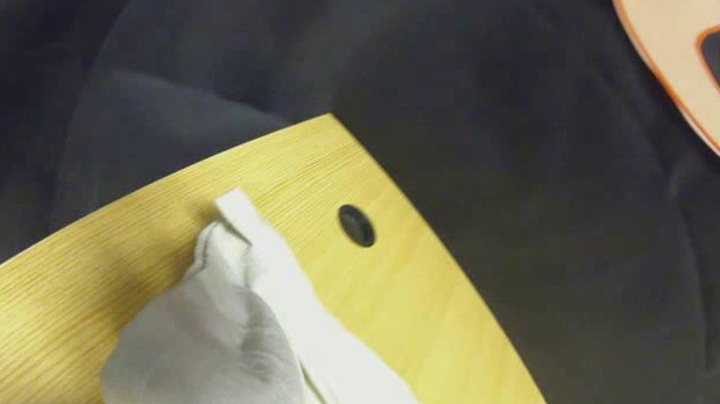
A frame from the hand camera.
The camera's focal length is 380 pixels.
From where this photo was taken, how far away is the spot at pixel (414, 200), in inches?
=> 21.1
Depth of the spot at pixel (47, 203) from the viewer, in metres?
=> 0.460
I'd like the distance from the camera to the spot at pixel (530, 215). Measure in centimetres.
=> 44.7
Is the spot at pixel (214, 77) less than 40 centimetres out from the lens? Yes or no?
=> No.
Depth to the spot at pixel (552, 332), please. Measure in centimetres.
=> 47.7
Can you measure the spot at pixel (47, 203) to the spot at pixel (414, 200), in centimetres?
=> 59.2
